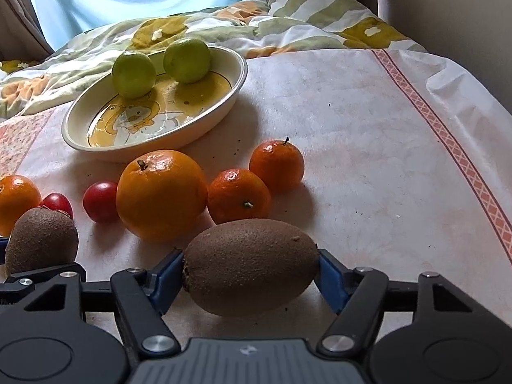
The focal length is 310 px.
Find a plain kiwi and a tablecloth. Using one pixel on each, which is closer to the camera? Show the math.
Plain kiwi: at (250, 265), depth: about 11.7 cm
Tablecloth: at (386, 160), depth: about 21.9 cm
Compare the depths: 11.7 < 21.9
Closer: plain kiwi
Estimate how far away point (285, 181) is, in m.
0.196
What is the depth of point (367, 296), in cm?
7.7
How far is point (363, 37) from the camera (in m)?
0.763
